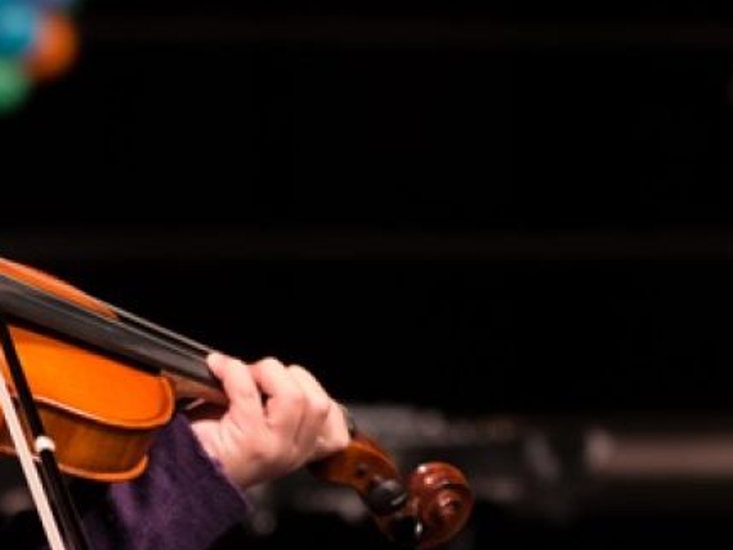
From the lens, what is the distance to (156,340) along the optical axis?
11.3ft

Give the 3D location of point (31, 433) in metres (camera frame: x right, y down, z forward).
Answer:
(-0.18, 0.09, 2.81)

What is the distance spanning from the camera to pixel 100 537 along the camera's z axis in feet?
10.8

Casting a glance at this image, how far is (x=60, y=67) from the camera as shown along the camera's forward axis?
8654mm

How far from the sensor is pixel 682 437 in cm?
935

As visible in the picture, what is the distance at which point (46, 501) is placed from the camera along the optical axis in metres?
2.73

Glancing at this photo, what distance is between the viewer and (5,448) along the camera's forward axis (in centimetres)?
316

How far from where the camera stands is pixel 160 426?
3344 mm

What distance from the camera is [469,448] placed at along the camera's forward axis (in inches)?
240

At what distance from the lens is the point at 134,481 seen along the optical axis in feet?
11.0
